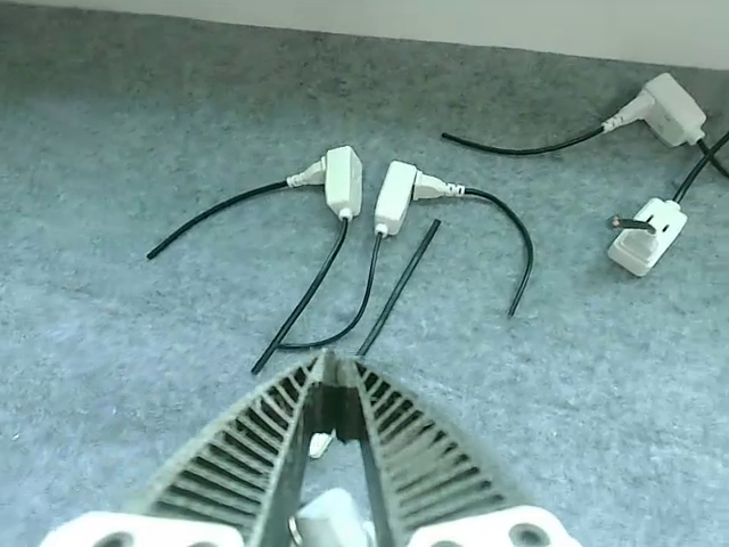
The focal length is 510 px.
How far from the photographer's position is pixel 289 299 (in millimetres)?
381

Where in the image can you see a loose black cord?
(400, 284)

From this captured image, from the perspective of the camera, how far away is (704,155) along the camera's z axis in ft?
1.23

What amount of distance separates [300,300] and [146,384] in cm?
12.4

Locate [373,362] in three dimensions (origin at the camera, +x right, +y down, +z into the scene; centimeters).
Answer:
(-0.4, 6.1, 35.6)

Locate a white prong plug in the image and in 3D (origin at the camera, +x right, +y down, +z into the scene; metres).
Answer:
[647, 236], at (0.173, -0.024, 0.333)

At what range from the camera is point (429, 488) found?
0.09m

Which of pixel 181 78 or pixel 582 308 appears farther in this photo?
pixel 181 78

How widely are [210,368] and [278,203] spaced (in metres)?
0.14

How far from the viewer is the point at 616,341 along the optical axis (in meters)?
0.34

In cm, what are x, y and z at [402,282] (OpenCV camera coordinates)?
(1.7, 0.6, 37.2)

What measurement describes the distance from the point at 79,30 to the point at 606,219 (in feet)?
1.77

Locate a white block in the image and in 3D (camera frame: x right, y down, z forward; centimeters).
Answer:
(670, 105), at (21.0, -12.1, 37.1)

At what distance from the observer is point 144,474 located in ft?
1.14

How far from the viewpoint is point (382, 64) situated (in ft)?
1.50

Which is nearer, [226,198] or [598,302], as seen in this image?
[598,302]

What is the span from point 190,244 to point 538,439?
0.29m

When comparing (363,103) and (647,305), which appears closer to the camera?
(647,305)

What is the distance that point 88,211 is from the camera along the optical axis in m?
0.44

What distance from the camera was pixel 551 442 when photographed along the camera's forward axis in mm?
323
